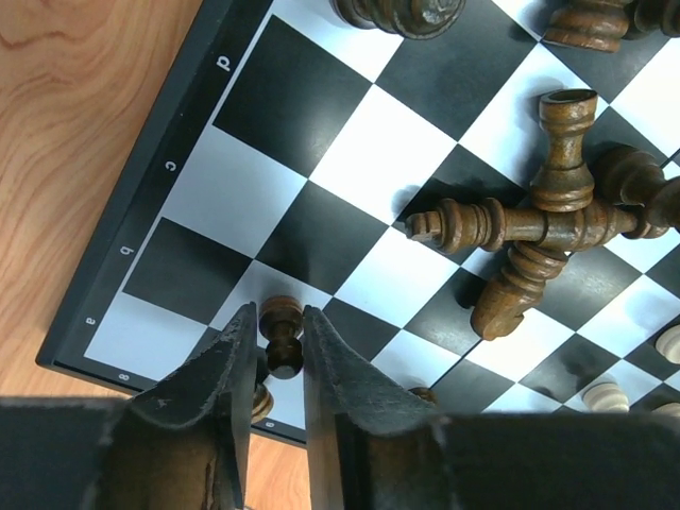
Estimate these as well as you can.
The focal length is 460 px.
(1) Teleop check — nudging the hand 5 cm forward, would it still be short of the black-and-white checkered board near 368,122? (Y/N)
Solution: N
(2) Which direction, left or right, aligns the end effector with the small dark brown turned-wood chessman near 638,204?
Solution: Right
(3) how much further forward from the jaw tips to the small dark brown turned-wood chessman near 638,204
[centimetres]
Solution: ~1.6 cm
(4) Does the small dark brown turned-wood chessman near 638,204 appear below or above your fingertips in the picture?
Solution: Above
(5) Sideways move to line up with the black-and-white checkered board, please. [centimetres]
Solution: 2.5 cm to the right
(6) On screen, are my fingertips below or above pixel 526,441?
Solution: Above
